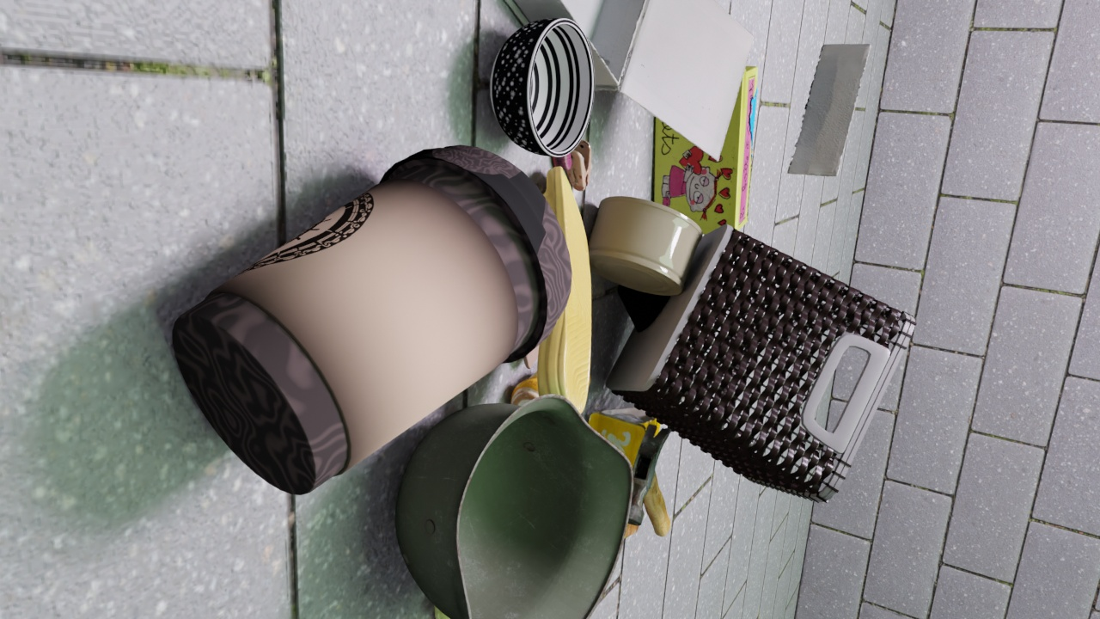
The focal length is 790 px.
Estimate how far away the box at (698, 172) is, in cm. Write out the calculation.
Edge pixels: (748, 66), (734, 228)
Physical span ≈ 22.0 cm
Apparent span = √((748 - 734)² + (228 - 66)²) = 163 px
Distance = focal length · physical span / apparent span = 790 · 22.0 / 163 = 106.6 cm
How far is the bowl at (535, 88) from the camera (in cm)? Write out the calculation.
Edge pixels: (545, 18), (546, 156)
Physical span ≈ 12.6 cm
Apparent span = √((546 - 545)² + (156 - 18)²) = 138 px
Distance = focal length · physical span / apparent span = 790 · 12.6 / 138 = 72.1 cm
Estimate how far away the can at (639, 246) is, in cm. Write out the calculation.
Edge pixels: (592, 228), (690, 261)
Physical span ≈ 12.2 cm
Apparent span = √((690 - 592)² + (261 - 228)²) = 103 px
Distance = focal length · physical span / apparent span = 790 · 12.2 / 103 = 93.6 cm
